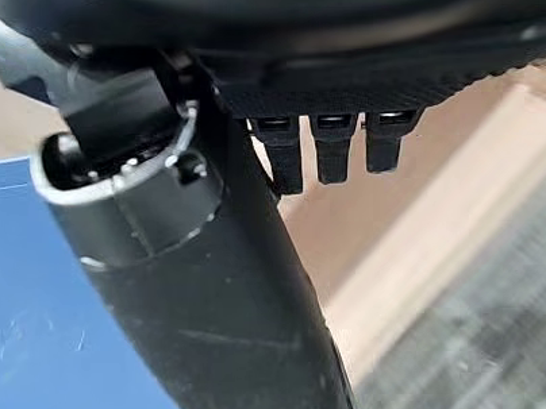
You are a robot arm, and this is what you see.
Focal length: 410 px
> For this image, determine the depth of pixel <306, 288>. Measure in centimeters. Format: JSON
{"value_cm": 8.1}
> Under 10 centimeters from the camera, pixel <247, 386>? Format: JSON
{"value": true}
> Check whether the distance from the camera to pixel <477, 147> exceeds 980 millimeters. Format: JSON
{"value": false}
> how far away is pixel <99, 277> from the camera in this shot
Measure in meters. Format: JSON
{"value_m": 0.061}
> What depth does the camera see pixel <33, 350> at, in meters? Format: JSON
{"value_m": 0.209}
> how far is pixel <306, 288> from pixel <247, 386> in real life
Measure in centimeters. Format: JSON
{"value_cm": 2.1}
